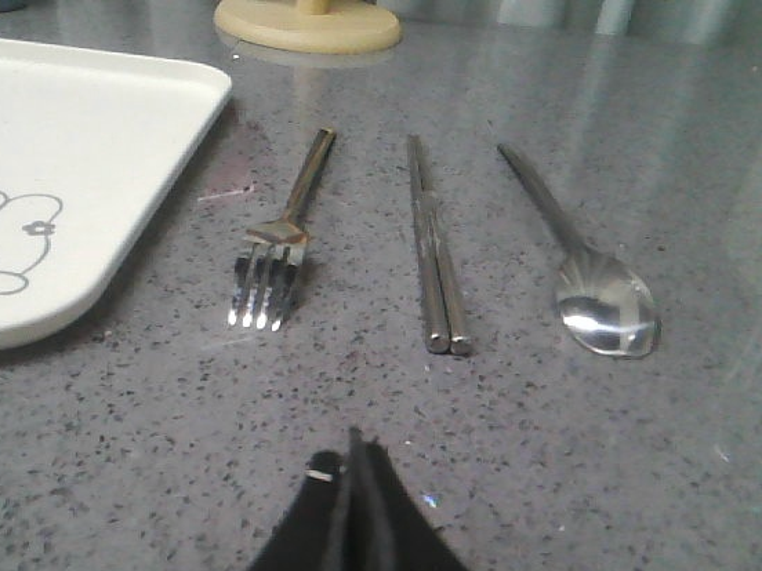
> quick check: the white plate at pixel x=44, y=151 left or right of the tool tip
left
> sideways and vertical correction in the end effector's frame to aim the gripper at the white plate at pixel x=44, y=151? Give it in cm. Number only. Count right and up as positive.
-14.1, 3.1
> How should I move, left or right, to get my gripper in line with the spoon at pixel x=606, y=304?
right
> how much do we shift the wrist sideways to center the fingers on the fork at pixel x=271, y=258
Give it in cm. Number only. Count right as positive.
-2.7
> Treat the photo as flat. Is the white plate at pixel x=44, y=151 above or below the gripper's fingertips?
above
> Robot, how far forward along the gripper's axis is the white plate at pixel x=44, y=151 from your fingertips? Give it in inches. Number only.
8.8
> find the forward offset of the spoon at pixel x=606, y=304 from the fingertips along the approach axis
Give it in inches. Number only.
5.3
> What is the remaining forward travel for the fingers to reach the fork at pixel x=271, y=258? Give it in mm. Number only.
126
